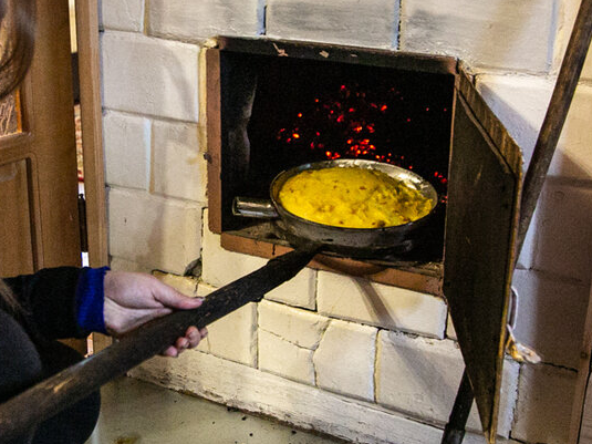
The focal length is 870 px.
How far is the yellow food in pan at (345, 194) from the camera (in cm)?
176.3
